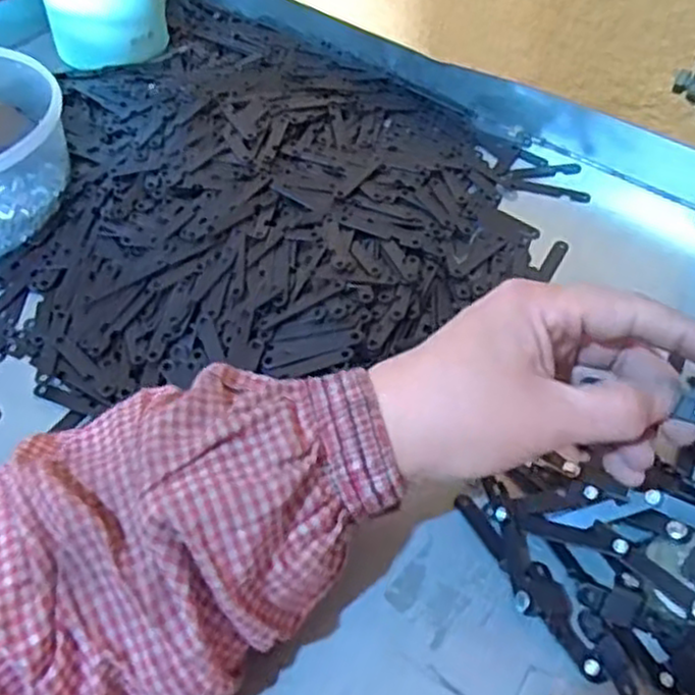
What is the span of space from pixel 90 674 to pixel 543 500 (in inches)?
7.98

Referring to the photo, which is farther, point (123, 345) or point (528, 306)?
point (123, 345)

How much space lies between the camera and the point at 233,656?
0.960ft

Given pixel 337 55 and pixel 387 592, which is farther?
pixel 337 55

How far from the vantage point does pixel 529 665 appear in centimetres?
32.2

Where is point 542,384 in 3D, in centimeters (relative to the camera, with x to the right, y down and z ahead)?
(7.0, 1.3, 28.5)

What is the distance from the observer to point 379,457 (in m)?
0.29

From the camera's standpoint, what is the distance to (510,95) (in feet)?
1.84

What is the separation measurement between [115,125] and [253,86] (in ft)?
0.34

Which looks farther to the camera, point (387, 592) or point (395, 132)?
point (395, 132)

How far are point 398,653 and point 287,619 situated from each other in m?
0.06

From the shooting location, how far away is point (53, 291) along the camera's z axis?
0.44m

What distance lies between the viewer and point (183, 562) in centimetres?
26.3

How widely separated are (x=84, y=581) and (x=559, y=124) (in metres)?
0.44

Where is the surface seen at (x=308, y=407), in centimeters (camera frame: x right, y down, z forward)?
(-1.5, 2.2, 29.2)

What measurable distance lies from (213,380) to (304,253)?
15.2 cm

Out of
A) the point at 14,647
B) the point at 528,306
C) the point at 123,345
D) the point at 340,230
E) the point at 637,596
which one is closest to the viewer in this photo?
the point at 14,647

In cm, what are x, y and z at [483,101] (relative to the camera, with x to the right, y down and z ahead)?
(10.0, -18.1, 55.7)

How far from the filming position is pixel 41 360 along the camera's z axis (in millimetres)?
404

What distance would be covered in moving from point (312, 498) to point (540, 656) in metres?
0.12

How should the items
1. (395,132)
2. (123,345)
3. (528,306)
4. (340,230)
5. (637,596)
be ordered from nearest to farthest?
(528,306)
(637,596)
(123,345)
(340,230)
(395,132)

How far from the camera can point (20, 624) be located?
263mm

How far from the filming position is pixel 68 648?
269 millimetres
